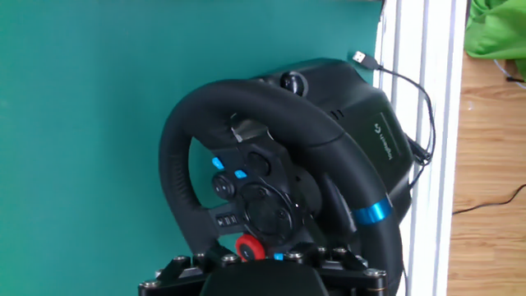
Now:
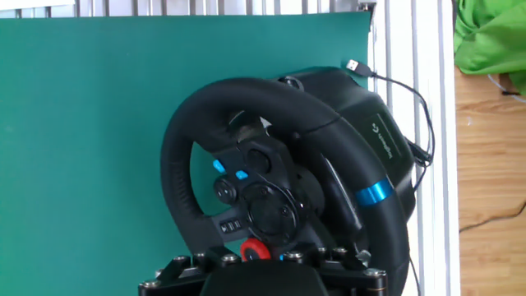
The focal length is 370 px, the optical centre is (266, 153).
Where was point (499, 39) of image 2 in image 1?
[510, 24]
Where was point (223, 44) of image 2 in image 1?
[226, 28]
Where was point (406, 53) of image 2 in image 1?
[415, 47]
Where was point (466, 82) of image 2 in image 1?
[472, 65]
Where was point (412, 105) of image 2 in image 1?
[416, 102]
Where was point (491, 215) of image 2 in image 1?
[483, 200]
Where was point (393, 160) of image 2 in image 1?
[392, 161]
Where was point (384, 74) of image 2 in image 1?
[390, 67]
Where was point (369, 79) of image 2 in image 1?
[375, 72]
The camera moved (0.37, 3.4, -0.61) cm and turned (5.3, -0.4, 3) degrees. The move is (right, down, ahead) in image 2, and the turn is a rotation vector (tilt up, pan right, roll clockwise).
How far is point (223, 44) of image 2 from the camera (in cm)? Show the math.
In image 1: (226, 28)
Lens distortion: small
Corrected for the turn = (226, 28) rotated by (-5.3, 0.4, -3) degrees = (224, 67)
Parallax in y = 67 - 44 = 23 px
Pixels from centre = 67 - 153 = -86 px
Depth = (focal length * move down - pixels from centre * move ahead) / parallax = (370 * 3.4 - (-86) * (-0.61)) / 23 = (1258 - 52.46) / 23 = 1205.54 / 23 = 52.4 cm
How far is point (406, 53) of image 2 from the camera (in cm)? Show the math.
In image 1: (415, 47)
Lens distortion: small
Corrected for the turn = (415, 47) rotated by (-5.3, 0.4, -3) degrees = (410, 75)
Parallax in y = 75 - 53 = 22 px
Pixels from centre = 75 - 153 = -78 px
Depth = (focal length * move down - pixels from centre * move ahead) / parallax = (370 * 3.4 - (-78) * (-0.61)) / 22 = (1258 - 47.58) / 22 = 1210.42 / 22 = 55.0 cm
